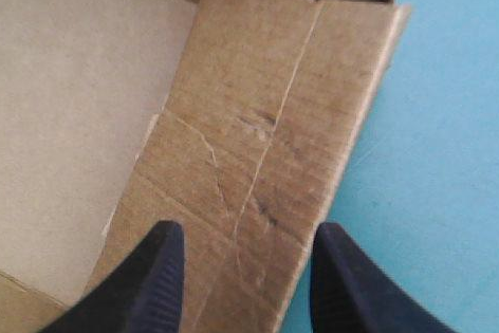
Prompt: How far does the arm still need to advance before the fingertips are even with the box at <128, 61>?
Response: Around 18.6 cm forward.

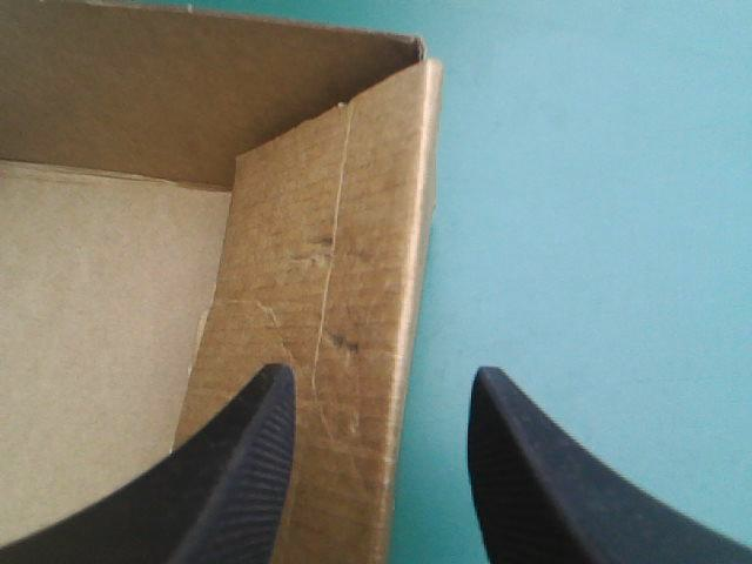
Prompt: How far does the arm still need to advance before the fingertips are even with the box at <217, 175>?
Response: Around 14.2 cm forward.

